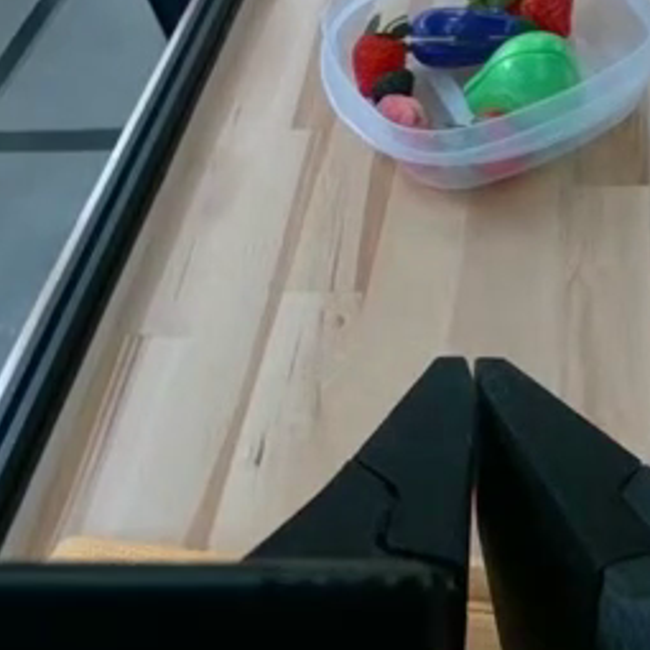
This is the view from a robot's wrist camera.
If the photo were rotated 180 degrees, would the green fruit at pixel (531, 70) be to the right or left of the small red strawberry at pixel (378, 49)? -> left
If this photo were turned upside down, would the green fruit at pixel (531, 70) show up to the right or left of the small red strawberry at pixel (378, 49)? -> left
